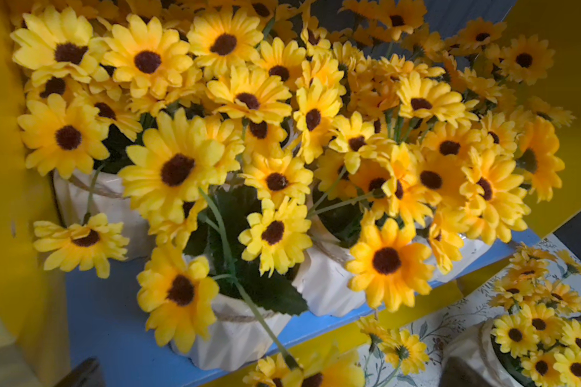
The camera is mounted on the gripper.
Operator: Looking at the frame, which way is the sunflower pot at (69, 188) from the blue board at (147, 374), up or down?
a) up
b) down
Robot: a)
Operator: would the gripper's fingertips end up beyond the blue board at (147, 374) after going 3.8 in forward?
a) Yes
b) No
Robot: a)
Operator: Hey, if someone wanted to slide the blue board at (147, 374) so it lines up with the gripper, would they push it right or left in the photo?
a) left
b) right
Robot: b)
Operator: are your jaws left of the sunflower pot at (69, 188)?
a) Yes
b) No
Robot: b)
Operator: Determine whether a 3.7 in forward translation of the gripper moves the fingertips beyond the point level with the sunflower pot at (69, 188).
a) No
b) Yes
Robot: a)
